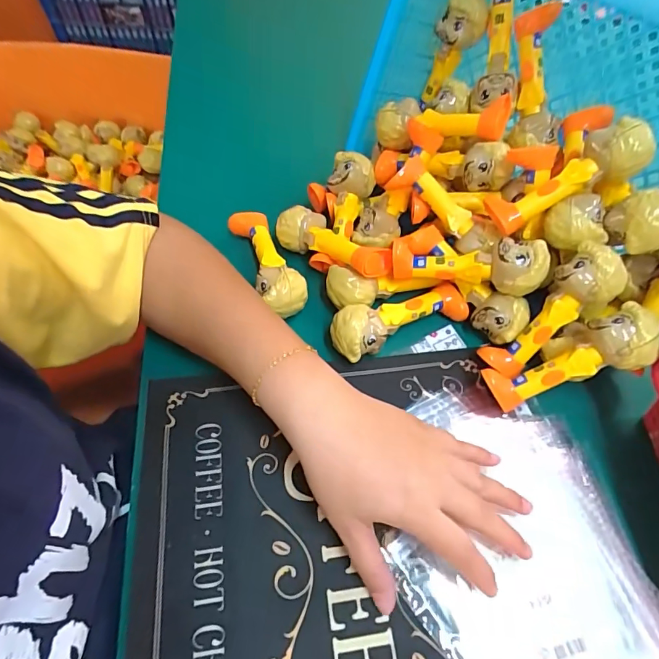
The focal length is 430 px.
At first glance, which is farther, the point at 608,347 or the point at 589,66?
the point at 589,66

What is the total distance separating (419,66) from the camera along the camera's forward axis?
1.454 feet

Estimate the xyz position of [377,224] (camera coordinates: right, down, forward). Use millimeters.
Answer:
(46, -100, 414)

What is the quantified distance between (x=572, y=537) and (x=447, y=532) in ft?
0.35

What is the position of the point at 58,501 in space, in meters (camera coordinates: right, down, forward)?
(-0.141, 0.090, 0.226)

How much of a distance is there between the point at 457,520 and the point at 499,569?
5.9cm

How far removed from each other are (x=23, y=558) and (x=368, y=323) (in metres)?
0.26

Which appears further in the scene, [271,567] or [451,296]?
[451,296]

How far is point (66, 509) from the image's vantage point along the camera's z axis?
0.754 feet

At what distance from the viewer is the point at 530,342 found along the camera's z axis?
358mm

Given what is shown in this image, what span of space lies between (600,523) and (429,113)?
14.61 inches

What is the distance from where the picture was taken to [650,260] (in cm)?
35.6

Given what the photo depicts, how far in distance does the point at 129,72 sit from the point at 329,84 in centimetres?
99.4

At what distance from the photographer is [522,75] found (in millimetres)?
393

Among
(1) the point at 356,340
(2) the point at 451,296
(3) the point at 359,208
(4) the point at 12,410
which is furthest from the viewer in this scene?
(3) the point at 359,208

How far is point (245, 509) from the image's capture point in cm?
31.1

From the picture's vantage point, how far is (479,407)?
356 mm

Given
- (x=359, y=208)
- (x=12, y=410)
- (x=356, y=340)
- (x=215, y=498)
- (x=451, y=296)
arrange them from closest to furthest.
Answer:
(x=12, y=410) → (x=215, y=498) → (x=356, y=340) → (x=451, y=296) → (x=359, y=208)

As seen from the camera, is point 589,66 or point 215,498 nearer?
point 215,498

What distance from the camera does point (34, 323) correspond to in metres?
0.28

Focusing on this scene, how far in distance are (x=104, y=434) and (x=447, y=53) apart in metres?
0.48

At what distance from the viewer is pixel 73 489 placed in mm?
239

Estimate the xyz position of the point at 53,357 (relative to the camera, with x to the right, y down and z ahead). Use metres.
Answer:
(-0.201, 0.020, 0.316)
